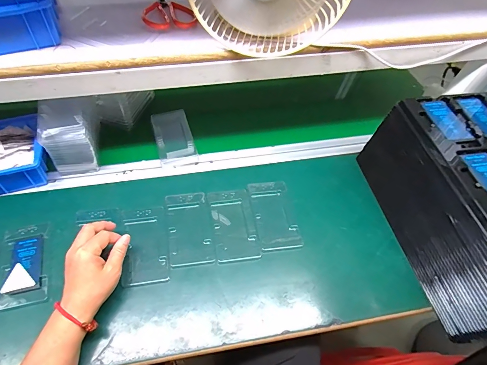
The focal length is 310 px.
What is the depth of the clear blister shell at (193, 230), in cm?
52.1
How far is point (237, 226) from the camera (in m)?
0.522
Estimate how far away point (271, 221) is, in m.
0.537
